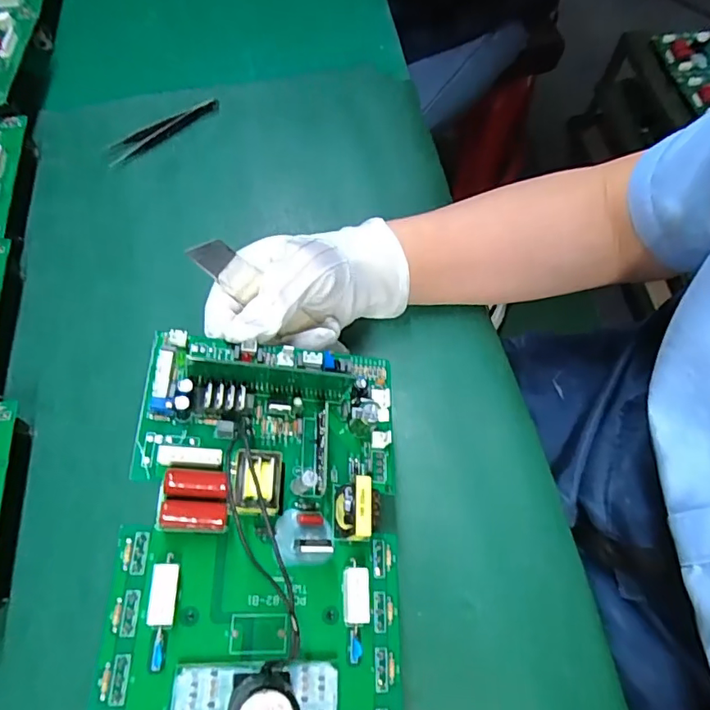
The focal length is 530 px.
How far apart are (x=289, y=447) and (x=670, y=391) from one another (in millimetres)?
238

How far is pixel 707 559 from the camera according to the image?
0.948ft

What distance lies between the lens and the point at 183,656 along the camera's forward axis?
0.21 metres

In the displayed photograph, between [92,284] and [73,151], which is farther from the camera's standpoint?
[73,151]

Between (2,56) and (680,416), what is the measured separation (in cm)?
57.9

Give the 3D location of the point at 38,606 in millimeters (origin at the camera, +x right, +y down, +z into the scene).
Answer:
(-181, 144, 300)

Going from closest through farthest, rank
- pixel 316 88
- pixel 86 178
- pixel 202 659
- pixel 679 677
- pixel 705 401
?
pixel 202 659
pixel 705 401
pixel 679 677
pixel 86 178
pixel 316 88

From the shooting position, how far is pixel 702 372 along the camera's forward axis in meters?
0.31

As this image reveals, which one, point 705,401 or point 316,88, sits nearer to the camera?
point 705,401

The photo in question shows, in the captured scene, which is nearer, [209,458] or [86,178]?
[209,458]

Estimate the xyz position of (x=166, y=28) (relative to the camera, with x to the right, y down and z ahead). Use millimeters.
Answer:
(-280, -485, 780)

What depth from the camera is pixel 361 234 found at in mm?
332

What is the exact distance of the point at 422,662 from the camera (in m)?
0.29

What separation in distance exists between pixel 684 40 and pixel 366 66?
3.126 feet

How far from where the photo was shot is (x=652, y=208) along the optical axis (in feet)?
1.10

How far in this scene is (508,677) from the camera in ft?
0.95

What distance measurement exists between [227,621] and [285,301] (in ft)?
0.51

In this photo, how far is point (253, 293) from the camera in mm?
296

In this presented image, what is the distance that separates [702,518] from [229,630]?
26.0 cm

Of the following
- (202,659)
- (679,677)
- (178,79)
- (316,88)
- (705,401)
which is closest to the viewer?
(202,659)

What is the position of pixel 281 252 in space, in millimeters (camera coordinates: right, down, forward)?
(-42, -58, 298)

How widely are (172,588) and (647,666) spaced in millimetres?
330

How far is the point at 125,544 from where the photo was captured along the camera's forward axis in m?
0.22
